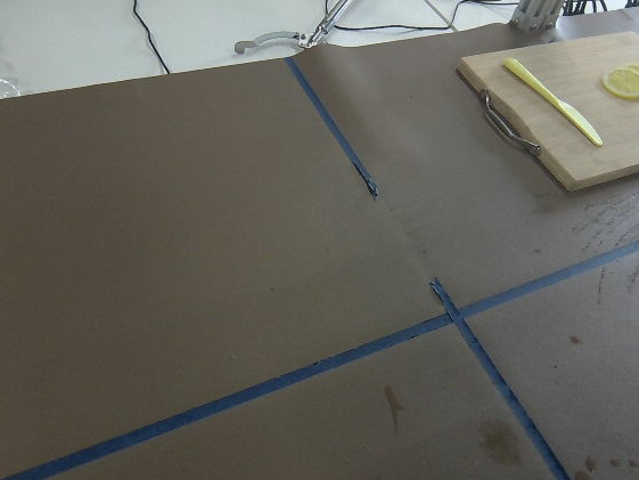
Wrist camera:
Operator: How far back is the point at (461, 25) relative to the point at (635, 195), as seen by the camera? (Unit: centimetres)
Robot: roughly 38.4 cm
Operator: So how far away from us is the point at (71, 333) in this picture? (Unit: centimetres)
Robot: roughly 42.0 cm
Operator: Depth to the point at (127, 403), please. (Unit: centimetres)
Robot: roughly 39.2 cm
